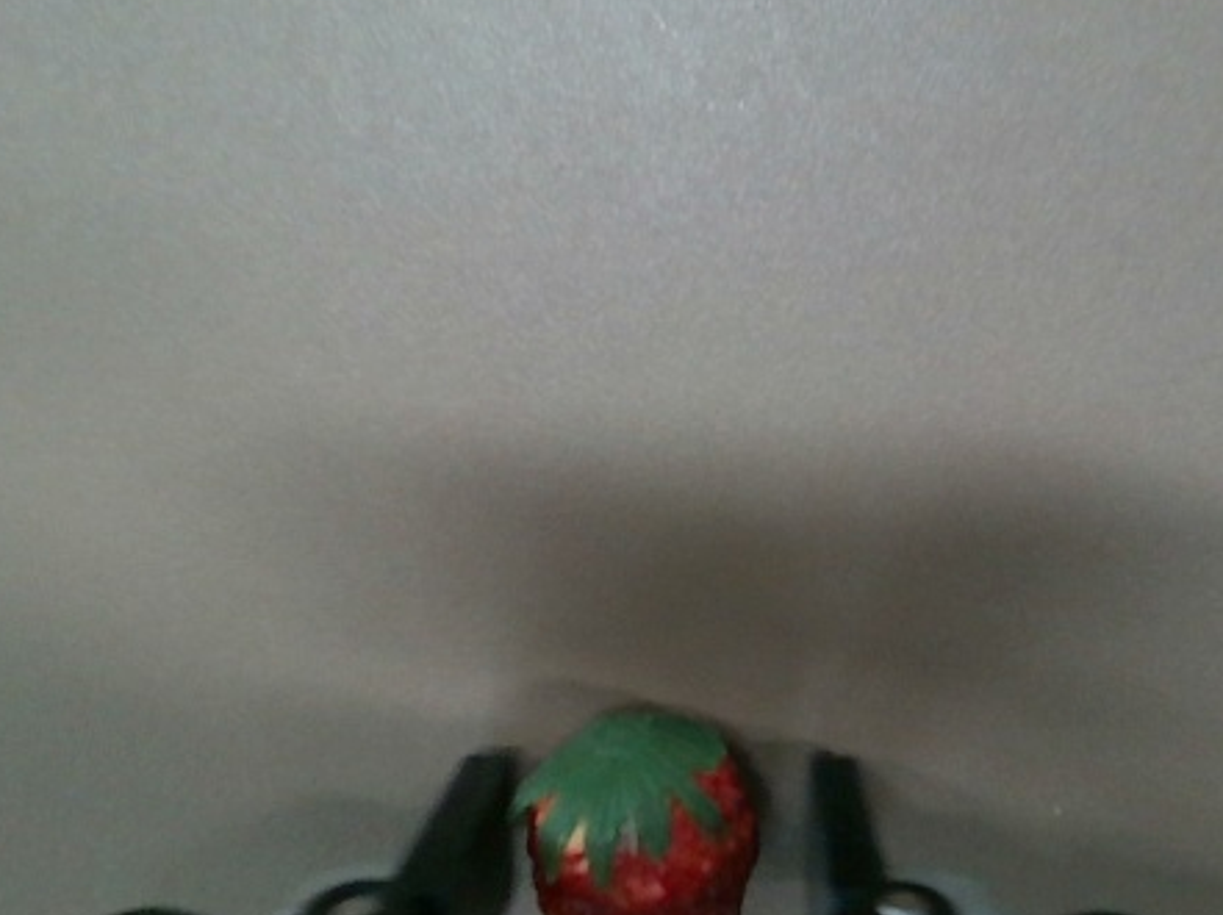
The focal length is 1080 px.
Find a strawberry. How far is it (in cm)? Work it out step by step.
Position in the image: (644, 822)
Opposite edges: (532, 865), (756, 811)
Size in pixels = sqrt((756 - 532)**2 + (865 - 811)**2) = 230 px
Physical size ~ 3.0 cm
Depth = focal length * physical size / size in pixels = 1080 * 3.0 / 230 = 14.1 cm
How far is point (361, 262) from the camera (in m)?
0.148
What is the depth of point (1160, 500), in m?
0.148
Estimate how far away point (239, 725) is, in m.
0.158
